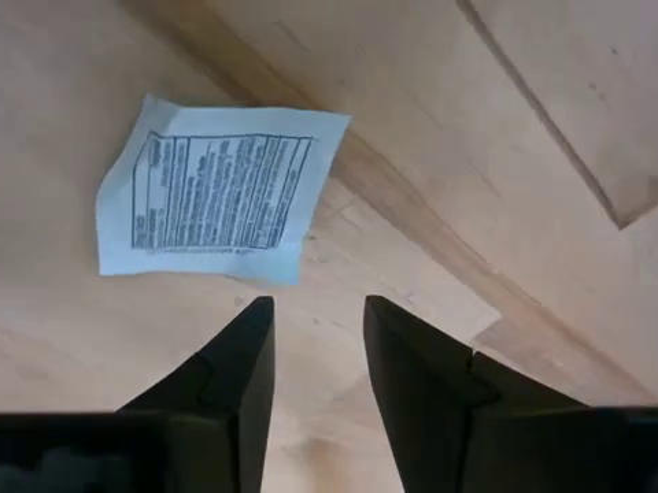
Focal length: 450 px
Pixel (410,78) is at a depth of 10.0 centimeters.
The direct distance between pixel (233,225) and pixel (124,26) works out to 4.8 centimeters.
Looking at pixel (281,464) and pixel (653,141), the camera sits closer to pixel (653,141).
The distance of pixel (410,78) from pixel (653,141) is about 7.6 centimeters.
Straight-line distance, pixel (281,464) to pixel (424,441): 13.2 centimeters.
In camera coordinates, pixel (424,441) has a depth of 8.0 centimeters.
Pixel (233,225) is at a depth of 10.7 centimeters.
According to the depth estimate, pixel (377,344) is 10.4 centimeters from the camera.
